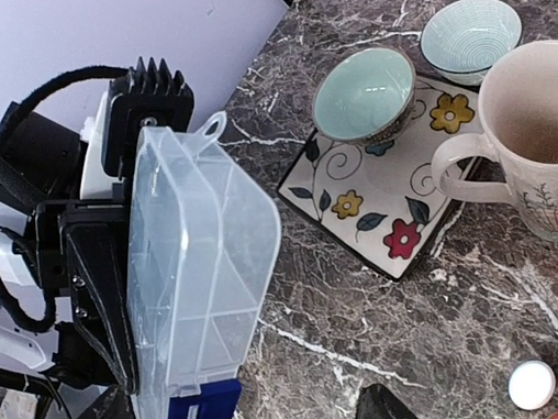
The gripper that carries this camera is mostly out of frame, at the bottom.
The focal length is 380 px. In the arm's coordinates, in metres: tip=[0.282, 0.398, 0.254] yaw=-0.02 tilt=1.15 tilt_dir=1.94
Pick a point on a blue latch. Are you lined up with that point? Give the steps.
Blue latch: at (204, 415)
Where the gripper would land if lowered straight down: (245, 406)
Offset right in the picture ≈ -0.011 m
Offset up in the picture ≈ -0.003 m
Picture right, in the arm's axes = (cos(yaw), sin(yaw)) = (cos(-0.02), sin(-0.02)) = (1.000, -0.020)
Picture up, in the arm's axes = (-sin(yaw), cos(yaw)) = (0.020, 1.000)
Move = offset right * picture right + offset up * picture up = -0.011 * (1.000, -0.020) + (-0.003) * (0.020, 1.000) = (-0.011, -0.003) m
Goal = tip + move = (0.282, 0.398) + (-0.011, -0.003) = (0.271, 0.395) m
Distance to move = sqrt((-0.011)^2 + (-0.003)^2) = 0.011 m
Lined up (within 0.02 m)? 0.011 < 0.02, so yes
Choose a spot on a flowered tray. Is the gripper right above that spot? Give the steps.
Flowered tray: at (372, 195)
Where the gripper would land if lowered straight down: (245, 406)
Offset right in the picture ≈ -0.031 m, ignoring height (the point only appears right of the landing spot because of the viewpoint)
Offset up in the picture ≈ 0.208 m
Picture right, in the arm's axes = (cos(yaw), sin(yaw)) = (cos(-0.02), sin(-0.02)) = (1.000, -0.020)
Picture up, in the arm's axes = (-sin(yaw), cos(yaw)) = (0.020, 1.000)
Move = offset right * picture right + offset up * picture up = -0.031 * (1.000, -0.020) + 0.208 * (0.020, 1.000) = (-0.027, 0.209) m
Goal = tip + move = (0.282, 0.398) + (-0.027, 0.209) = (0.255, 0.607) m
Distance to move = sqrt((-0.027)^2 + 0.209^2) = 0.211 m
Lined up (within 0.02 m)? 0.211 >= 0.02, so no
